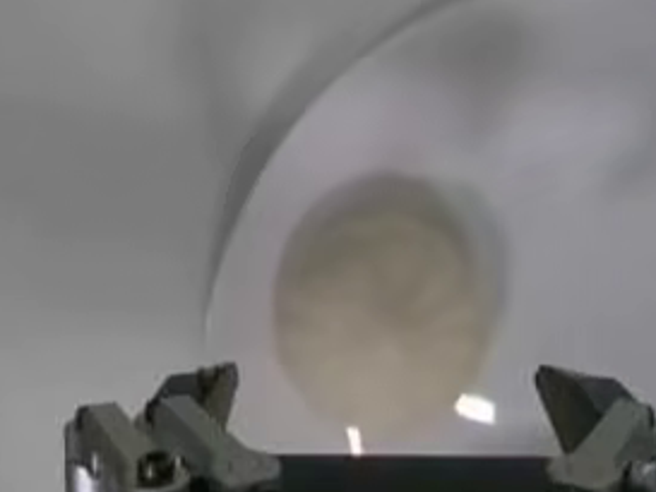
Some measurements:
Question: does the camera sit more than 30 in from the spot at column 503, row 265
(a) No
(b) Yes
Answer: (a)

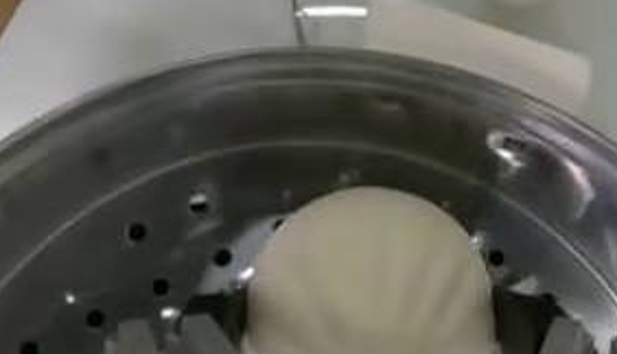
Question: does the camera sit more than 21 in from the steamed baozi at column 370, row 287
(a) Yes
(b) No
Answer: (b)

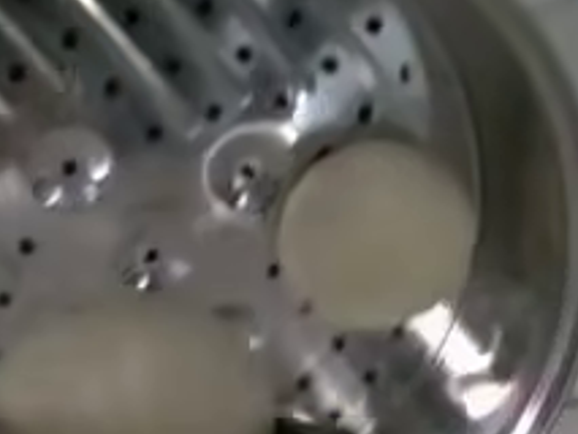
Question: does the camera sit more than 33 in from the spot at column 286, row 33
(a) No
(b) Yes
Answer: (a)

